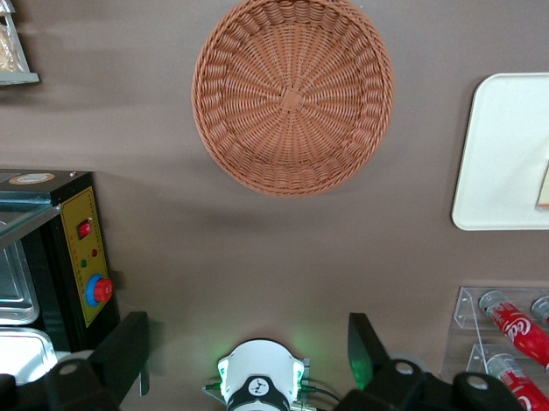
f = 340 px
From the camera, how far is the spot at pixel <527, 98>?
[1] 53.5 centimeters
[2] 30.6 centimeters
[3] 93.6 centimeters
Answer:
[1]
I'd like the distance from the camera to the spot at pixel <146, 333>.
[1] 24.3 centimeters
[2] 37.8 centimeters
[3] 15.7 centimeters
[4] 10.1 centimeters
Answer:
[3]
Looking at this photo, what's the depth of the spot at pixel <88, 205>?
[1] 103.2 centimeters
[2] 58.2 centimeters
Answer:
[2]
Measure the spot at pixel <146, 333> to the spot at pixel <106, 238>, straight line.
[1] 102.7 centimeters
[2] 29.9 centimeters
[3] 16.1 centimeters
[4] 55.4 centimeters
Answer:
[4]
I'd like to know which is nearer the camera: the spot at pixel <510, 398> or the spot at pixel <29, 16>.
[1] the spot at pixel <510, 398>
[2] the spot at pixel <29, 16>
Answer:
[1]
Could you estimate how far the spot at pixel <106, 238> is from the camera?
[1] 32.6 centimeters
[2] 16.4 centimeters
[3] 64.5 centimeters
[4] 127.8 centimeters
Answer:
[3]
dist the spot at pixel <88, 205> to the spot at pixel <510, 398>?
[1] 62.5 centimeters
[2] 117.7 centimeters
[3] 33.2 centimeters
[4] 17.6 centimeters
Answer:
[1]
